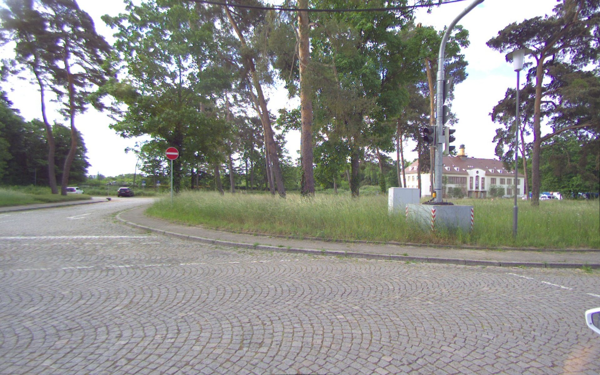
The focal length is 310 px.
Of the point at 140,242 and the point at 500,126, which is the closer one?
the point at 140,242

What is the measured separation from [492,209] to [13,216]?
67.2ft

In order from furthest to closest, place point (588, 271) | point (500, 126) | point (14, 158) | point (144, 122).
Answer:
point (14, 158)
point (500, 126)
point (144, 122)
point (588, 271)

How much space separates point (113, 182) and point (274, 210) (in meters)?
83.4

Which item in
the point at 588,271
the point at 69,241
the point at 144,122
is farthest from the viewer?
the point at 144,122

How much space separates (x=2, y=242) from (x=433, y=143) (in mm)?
12533

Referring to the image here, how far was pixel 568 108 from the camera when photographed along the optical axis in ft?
65.3

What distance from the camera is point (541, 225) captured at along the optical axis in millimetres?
9099

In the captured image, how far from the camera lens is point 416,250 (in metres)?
8.00

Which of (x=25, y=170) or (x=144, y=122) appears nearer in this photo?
(x=144, y=122)

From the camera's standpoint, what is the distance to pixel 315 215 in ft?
33.5

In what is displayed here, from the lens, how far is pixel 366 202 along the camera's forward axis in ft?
35.0

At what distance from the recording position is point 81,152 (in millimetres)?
79314

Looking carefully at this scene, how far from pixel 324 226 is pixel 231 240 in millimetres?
2974

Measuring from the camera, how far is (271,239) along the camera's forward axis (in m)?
9.30

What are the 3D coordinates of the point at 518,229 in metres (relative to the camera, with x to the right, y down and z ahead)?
(6.28, 1.12, 8.94)

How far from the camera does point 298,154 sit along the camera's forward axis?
14.9 metres

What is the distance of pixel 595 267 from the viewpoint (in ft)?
22.7

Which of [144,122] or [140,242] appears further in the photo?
[144,122]

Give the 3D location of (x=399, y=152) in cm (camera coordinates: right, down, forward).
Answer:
(1748, -651, 5520)

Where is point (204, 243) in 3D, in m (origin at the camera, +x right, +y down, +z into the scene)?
(-2.87, 1.52, 9.04)

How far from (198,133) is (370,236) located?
13.6m

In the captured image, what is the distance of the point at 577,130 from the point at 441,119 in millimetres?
19047
